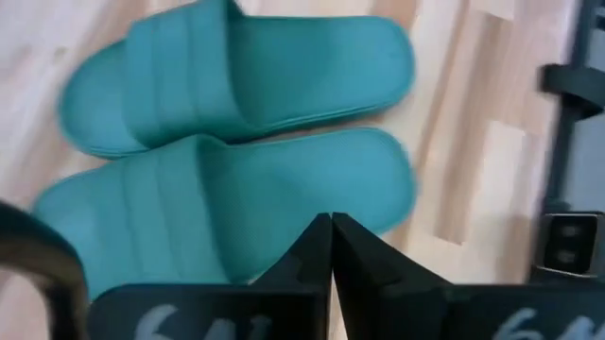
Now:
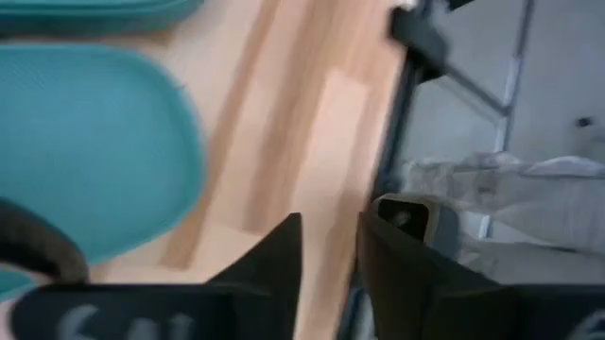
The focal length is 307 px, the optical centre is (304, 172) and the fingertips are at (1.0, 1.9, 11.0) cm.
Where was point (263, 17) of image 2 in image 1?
[439, 92]
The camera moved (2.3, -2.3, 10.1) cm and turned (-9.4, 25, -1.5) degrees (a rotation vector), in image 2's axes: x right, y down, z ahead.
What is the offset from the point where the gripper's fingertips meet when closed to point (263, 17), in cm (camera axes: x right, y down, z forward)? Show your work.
Same point in image 1: (439, 92)
Lens distortion: small
With the camera's turn undone = (439, 92) rotated by (9.4, -25, 1.5) degrees = (303, 46)
Disparity in x = 303 - 263 = 40 px
Pixels from centre = 303 - 304 = -1 px
Depth = (focal length * move right - pixels from centre * move ahead) / disparity = (307 * 2.3 - (-1) * 10.1) / 40 = (706.1 - (-10.1)) / 40 = 716.2 / 40 = 17.9 cm
Right of the camera = (x - centre x) * depth / focal length = (263 - 304) * 17.9 / 307 = -2.4 cm
Down from the camera = (y - centre y) * depth / focal length = (17 - 172) * 17.9 / 307 = -9.0 cm
From the fingertips = (right, down, depth) - fingertips = (-2.4, -9.0, 17.9) - (1.0, 1.9, 11.0) = (-3.4, -10.9, 6.9) cm
Would the fingertips close on that exact spot? no
